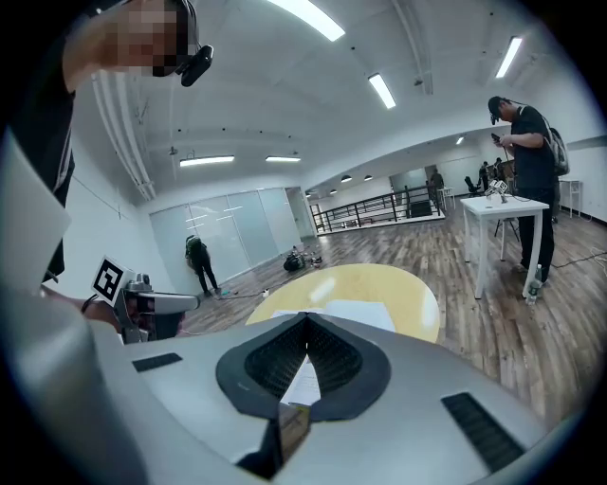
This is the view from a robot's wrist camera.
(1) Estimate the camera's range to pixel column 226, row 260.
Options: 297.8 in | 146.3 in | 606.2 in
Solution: 146.3 in
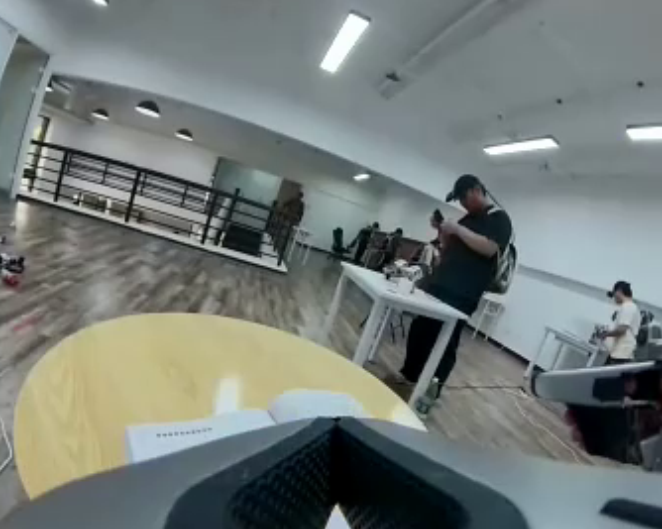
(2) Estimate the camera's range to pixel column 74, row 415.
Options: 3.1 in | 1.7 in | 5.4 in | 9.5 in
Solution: 9.5 in
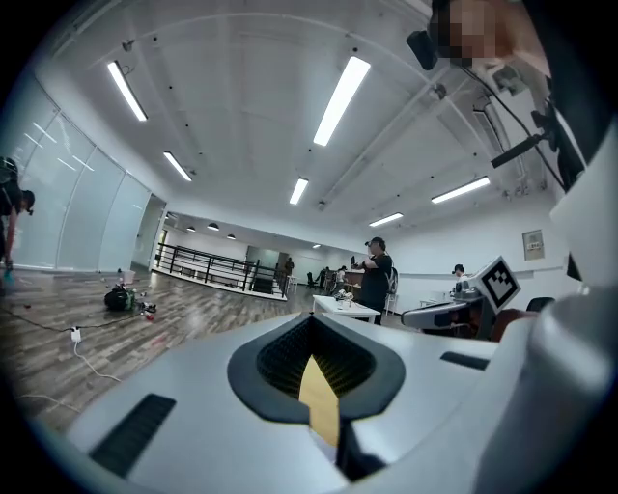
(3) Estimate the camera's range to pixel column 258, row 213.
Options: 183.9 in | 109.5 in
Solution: 183.9 in
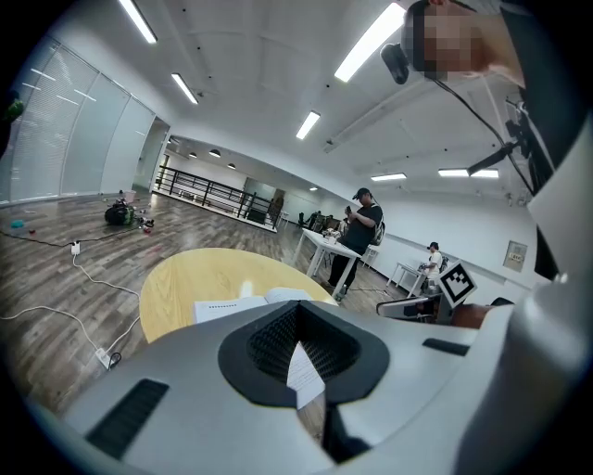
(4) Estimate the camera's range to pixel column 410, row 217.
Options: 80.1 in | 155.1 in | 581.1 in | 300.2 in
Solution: 155.1 in
